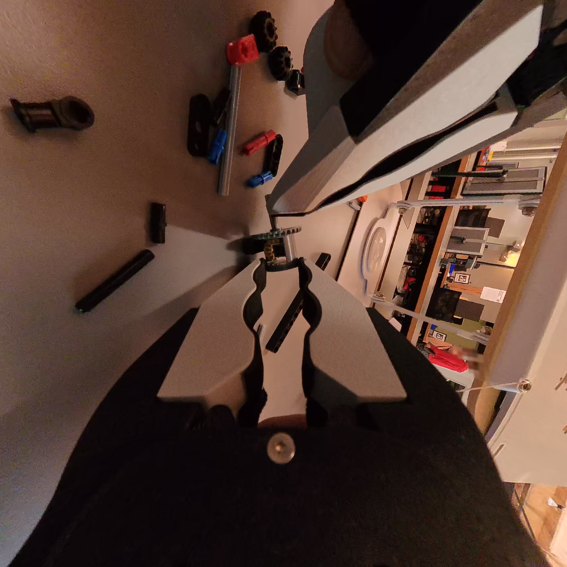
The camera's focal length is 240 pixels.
In the real scene, the red bush located at (243, 51) and the black rod located at (115, 280) are separated by 11.1 cm, point to point.
Looking through the camera, the red bush located at (243, 51) is about 10.4 cm away.
Between the spot at pixel (22, 392) and the spot at pixel (138, 343), the object deeper in the scene is the spot at pixel (138, 343).
